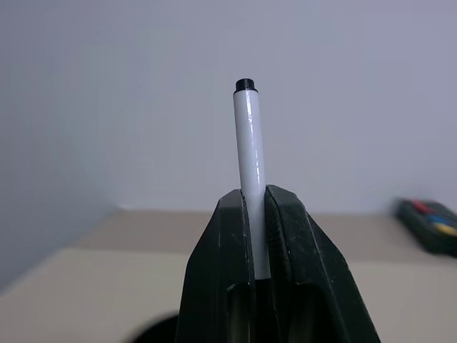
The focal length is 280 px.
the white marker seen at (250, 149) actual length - 68 millimetres
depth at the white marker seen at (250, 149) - 95 millimetres
